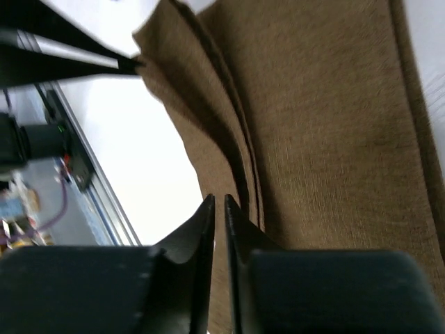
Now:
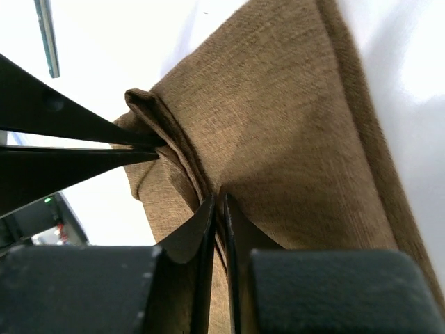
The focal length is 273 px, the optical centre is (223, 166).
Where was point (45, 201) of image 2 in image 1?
[59, 130]
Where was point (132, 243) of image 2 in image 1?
[154, 166]
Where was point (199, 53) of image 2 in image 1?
out of view
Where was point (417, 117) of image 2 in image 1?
out of view
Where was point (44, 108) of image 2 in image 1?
moved
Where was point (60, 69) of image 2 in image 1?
out of view
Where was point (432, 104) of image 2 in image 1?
out of view
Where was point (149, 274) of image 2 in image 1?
on the gripper
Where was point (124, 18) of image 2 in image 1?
out of view
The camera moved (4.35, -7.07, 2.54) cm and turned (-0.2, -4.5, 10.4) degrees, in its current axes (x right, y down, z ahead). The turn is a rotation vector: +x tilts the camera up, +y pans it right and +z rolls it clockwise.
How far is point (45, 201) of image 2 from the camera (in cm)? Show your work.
In image 1: (59, 130)
Lens distortion: small
Without the rotation = (59, 130) rotated by (0.2, 4.5, -10.4) degrees = (83, 158)
Parallax in y = 158 - 201 = -43 px
Pixels from centre = 158 - 166 = -8 px
Depth = (focal length * move down - pixels from centre * move ahead) / parallax = (273 * (-7.07) - (-8) * 2.54) / (-43) = (-1930.11 - (-20.32)) / (-43) = -1909.79 / (-43) = 44.4 cm
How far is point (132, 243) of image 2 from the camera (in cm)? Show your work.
In image 1: (154, 166)
Lens distortion: small
Without the rotation = (154, 166) rotated by (0.2, 4.5, -10.4) degrees = (177, 175)
Parallax in y = 175 - 243 = -68 px
Pixels from centre = 175 - 166 = 9 px
Depth = (focal length * move down - pixels from centre * move ahead) / parallax = (273 * (-7.07) - 9 * 2.54) / (-68) = (-1930.11 - 22.86) / (-68) = -1952.97 / (-68) = 28.7 cm
